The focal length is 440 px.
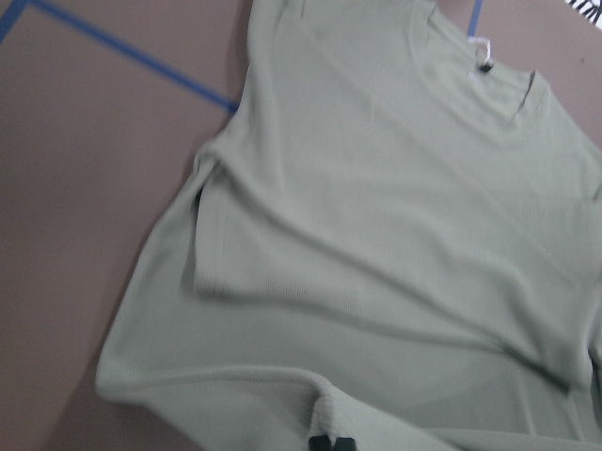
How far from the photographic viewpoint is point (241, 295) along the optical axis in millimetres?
340

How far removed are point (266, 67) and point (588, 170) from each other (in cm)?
45.8

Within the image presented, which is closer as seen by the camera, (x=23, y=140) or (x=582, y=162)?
(x=23, y=140)

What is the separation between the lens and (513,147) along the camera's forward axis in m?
0.537

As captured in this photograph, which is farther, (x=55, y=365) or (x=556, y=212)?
(x=556, y=212)

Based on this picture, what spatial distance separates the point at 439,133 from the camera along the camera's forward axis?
0.489 m

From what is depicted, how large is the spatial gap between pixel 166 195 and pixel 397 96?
27.2cm

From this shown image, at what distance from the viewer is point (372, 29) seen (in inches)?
19.01

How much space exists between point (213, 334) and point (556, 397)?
14.88 inches

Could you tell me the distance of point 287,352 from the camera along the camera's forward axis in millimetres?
353

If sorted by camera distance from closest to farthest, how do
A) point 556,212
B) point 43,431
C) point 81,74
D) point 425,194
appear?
point 43,431 → point 81,74 → point 425,194 → point 556,212

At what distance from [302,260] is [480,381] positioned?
0.736 ft

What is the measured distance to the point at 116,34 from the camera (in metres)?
0.372

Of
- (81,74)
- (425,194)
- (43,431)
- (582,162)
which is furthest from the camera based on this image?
(582,162)

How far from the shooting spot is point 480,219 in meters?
0.480

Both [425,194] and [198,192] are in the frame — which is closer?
[198,192]

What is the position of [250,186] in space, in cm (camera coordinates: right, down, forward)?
(-4.2, -3.5, 36.4)

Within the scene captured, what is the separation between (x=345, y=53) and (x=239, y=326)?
0.301 metres

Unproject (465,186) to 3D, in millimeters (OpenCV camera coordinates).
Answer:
(177, -45, 473)

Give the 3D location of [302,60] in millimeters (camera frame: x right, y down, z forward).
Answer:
(1, -167, 436)

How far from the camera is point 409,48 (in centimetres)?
49.9

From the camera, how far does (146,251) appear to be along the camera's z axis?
0.328 meters

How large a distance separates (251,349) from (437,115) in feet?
1.091
